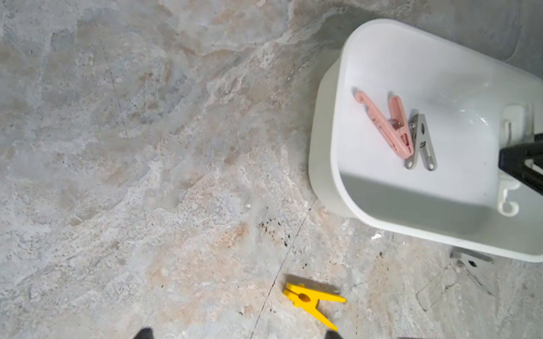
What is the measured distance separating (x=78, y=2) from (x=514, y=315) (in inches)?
20.52

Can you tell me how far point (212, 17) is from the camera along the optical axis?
0.289 m

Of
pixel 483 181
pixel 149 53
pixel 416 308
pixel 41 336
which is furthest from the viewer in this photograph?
pixel 483 181

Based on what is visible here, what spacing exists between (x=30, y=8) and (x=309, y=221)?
0.969ft

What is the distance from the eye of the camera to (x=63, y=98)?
0.772 feet

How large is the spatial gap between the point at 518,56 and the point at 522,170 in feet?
0.872

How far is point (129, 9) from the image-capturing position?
0.860 ft

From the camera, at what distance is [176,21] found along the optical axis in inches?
10.87

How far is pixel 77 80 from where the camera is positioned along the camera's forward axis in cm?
24.0

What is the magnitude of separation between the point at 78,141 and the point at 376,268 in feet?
0.952

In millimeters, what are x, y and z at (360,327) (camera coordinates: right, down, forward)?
(79, 137, 302)

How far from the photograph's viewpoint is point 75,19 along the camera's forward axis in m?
0.246

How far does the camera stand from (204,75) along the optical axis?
0.279 meters

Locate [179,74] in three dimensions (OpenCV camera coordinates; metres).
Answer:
(-0.085, -0.080, 0.271)

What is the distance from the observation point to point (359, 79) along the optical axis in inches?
13.09

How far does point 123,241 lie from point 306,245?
160mm

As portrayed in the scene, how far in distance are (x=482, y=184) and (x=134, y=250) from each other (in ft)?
1.211

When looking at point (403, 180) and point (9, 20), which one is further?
point (403, 180)

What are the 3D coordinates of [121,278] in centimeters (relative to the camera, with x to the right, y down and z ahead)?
(-12.0, 8.0, 23.5)

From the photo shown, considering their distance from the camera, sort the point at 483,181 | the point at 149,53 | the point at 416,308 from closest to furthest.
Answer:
the point at 149,53
the point at 416,308
the point at 483,181

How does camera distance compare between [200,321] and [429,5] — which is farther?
[429,5]

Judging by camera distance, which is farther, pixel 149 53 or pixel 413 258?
pixel 413 258

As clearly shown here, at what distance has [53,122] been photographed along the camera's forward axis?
0.757ft
